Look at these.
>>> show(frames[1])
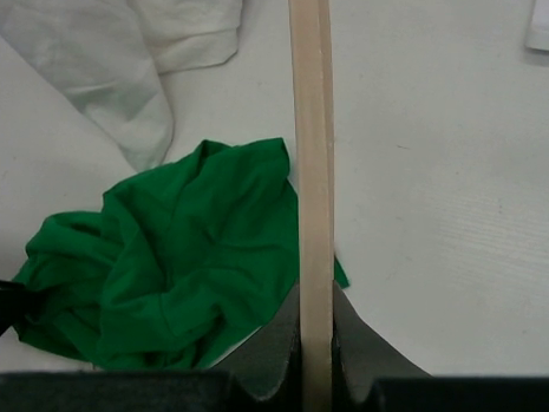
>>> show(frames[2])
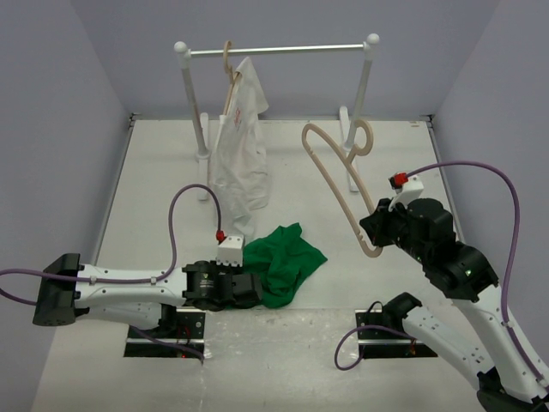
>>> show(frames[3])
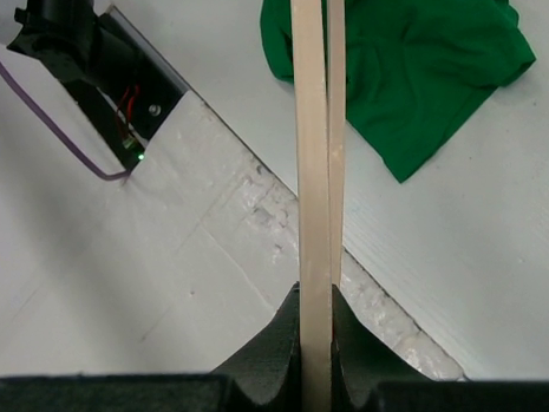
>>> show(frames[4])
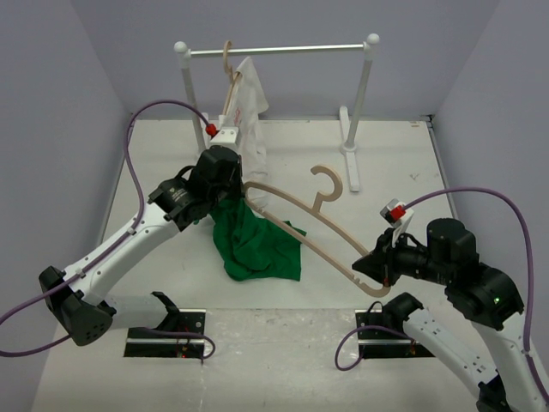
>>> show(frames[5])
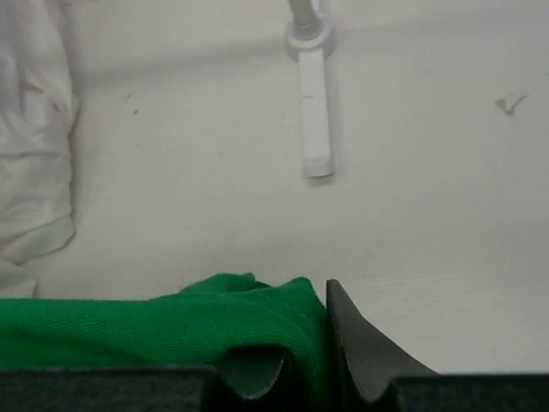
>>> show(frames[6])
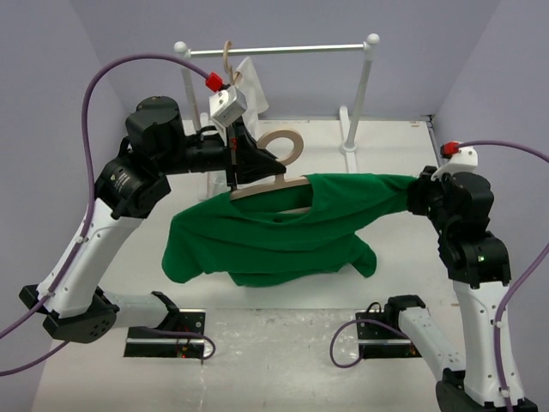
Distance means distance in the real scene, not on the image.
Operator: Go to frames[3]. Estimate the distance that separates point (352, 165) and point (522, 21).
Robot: about 0.192 m
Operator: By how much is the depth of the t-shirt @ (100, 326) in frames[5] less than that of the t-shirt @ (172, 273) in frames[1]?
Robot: 0.298 m
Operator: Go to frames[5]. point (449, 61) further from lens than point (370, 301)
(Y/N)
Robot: Y
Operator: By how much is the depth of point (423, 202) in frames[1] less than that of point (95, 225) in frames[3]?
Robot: 0.194 m
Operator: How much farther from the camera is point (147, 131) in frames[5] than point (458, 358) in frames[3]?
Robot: 0.227 m
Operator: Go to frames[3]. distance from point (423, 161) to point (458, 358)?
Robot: about 0.169 m
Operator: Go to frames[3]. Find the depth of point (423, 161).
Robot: about 0.399 m
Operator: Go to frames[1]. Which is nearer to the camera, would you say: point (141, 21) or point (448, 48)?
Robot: point (448, 48)
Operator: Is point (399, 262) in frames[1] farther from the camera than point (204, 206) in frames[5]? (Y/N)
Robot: N
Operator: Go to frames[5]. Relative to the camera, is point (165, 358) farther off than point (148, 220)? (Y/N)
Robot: N
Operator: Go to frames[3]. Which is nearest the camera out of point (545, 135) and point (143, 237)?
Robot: point (545, 135)
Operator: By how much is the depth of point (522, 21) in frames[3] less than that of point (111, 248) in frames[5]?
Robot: 0.158 m
